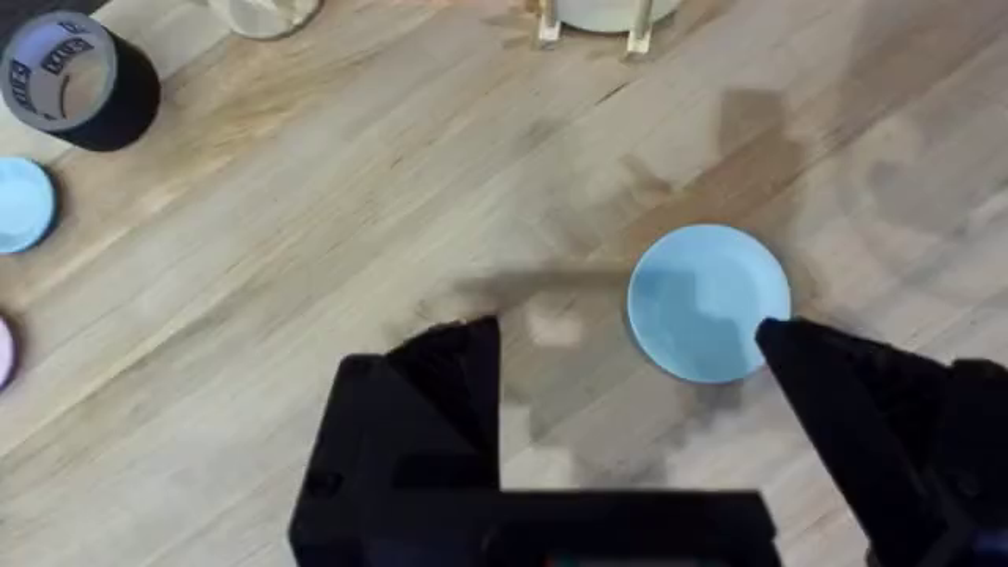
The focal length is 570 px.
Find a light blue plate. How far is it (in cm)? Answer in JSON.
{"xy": [709, 281], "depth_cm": 41.8}
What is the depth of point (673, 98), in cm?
43.7
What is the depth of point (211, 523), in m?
0.437
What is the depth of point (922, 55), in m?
0.425
